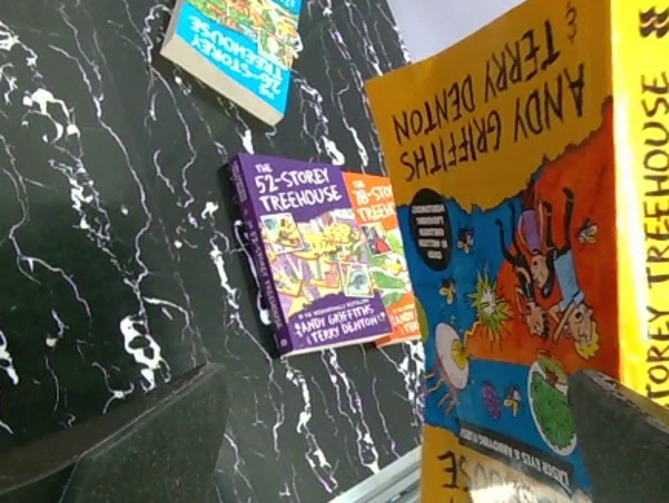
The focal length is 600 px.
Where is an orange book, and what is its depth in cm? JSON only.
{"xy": [370, 192], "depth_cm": 69.6}
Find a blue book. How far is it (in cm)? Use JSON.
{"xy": [230, 37], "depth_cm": 60.5}
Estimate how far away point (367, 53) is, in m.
0.84
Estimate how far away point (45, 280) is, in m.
0.42
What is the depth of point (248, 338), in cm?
53.5
